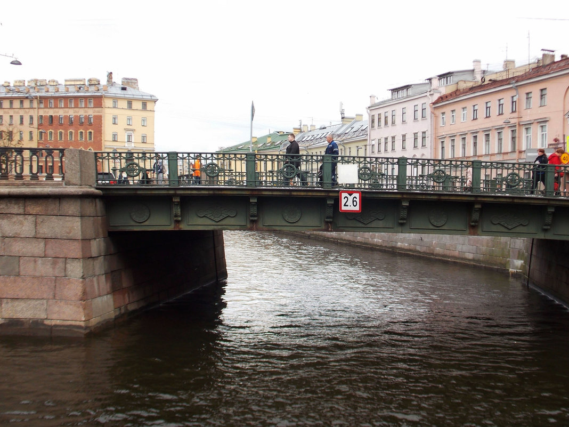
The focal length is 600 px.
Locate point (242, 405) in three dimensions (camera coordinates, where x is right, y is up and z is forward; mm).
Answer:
(-741, -3403, 10621)

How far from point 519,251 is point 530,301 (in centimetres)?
641

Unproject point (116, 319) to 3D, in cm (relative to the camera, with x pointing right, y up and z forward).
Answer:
(-431, -271, 1538)

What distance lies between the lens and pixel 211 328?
16.1 m

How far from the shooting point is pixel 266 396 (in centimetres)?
1109

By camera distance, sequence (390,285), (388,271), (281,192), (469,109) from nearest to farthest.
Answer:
(281,192) → (390,285) → (388,271) → (469,109)

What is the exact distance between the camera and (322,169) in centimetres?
1514

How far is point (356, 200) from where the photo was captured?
14864 millimetres

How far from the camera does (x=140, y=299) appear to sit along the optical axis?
56.8 ft

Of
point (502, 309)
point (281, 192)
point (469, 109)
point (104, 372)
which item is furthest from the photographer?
point (469, 109)

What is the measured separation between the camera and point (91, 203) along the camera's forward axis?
14423 millimetres

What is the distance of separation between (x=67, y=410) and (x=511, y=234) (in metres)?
11.4

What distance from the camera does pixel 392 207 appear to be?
1548cm

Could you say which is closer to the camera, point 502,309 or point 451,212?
point 451,212

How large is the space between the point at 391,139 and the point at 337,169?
49040 mm

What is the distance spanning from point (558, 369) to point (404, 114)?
49.6 metres

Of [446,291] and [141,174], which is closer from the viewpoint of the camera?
[141,174]

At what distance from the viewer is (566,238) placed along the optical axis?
15.7 metres

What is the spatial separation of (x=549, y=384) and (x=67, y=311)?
10.5 m

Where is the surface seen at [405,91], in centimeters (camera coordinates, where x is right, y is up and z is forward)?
(1232, 1241, 6137)

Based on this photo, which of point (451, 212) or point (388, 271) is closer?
point (451, 212)

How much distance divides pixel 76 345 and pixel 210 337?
329 cm

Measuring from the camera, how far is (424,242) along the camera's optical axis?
3475cm
